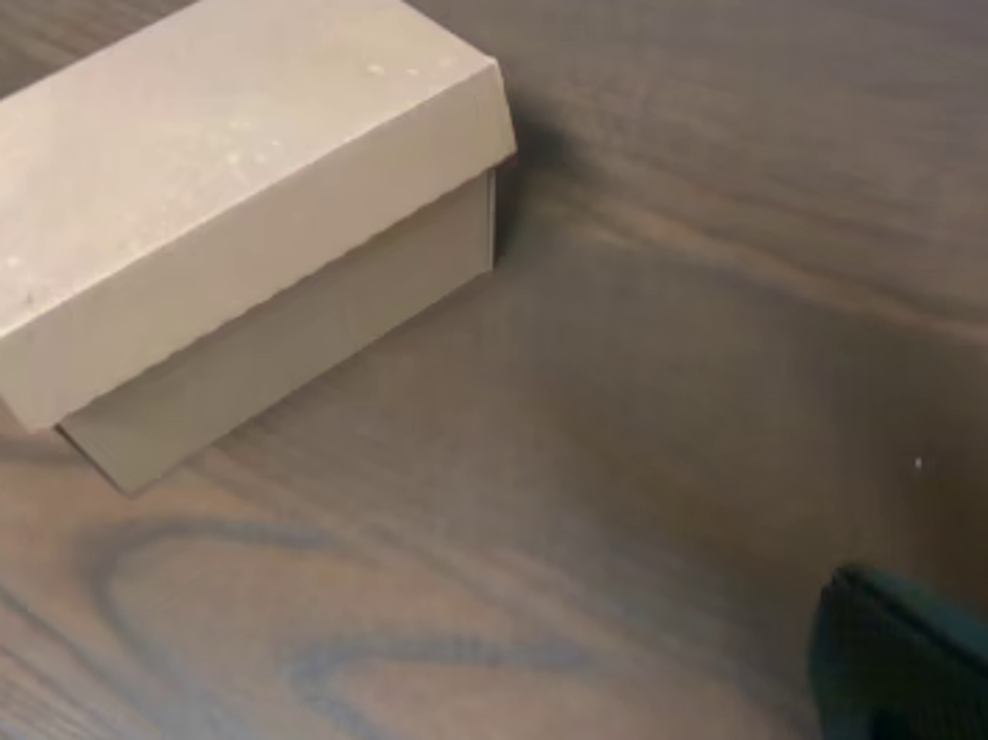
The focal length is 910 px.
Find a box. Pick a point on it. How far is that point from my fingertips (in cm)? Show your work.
Where the fingertips would meet: pixel (374, 639), depth ~ 9.5 cm
Box: pixel (212, 201), depth ~ 29.1 cm
Ahead = object depth - fingertip depth = 29.1 - 9.5 = 19.6 cm
Right of the fingertips ~ -5.2 cm
Down from the fingertips ~ -6.9 cm
Straight-line distance = sqrt(ahead**2 + right**2 + down**2) = sqrt(19.6**2 + (-5.2)**2 + (-6.9)**2) = 21.4 cm
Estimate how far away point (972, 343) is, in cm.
38.1
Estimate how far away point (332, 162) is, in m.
0.299
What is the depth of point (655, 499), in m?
0.360
